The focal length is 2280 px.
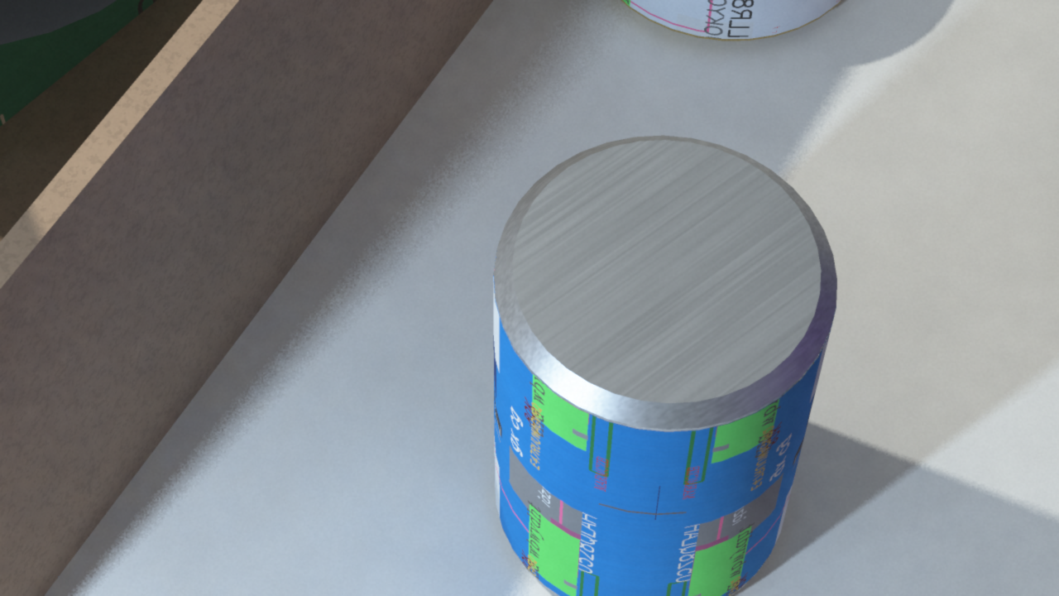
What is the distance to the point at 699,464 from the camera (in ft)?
1.598

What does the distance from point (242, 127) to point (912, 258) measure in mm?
190

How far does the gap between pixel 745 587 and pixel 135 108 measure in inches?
7.65

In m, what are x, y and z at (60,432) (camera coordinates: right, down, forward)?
(-0.109, 0.031, 0.530)

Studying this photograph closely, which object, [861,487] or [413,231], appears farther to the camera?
[413,231]

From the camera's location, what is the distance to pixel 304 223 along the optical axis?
1.998 feet

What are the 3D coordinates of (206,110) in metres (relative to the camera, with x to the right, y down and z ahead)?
(-0.074, -0.043, 0.521)

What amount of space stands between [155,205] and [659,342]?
124mm

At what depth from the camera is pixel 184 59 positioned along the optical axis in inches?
19.75

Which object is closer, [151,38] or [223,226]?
[223,226]

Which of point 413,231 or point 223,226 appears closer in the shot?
point 223,226

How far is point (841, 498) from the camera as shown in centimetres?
58.2

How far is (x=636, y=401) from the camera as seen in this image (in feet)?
1.545

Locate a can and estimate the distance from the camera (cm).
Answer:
(654, 367), 47.5 cm

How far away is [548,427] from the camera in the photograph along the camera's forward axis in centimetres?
49.2

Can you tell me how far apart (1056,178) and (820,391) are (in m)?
0.098

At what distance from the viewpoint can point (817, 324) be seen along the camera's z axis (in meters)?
0.482

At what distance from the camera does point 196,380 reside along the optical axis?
591 mm
